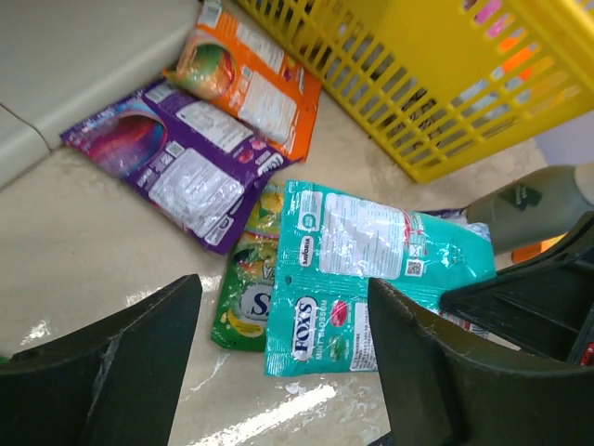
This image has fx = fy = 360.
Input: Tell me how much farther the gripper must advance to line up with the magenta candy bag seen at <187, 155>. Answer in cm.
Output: Approximately 17.6 centimeters.
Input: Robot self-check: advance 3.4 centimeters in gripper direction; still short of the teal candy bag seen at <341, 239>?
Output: Yes.
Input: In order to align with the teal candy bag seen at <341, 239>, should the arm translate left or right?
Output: Right.
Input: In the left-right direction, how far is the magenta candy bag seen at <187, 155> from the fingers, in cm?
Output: Left: 9.2 centimeters.
